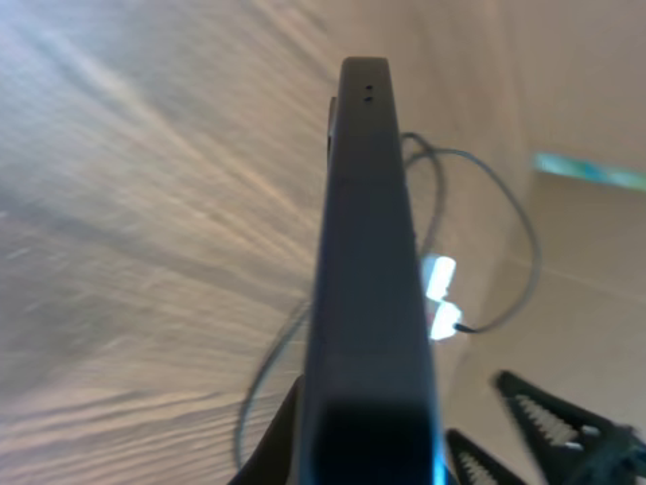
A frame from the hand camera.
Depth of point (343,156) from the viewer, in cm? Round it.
8

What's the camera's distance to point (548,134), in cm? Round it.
81

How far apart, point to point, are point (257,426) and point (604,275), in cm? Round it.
77

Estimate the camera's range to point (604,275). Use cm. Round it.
85

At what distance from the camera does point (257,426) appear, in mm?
400

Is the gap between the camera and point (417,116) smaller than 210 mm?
No

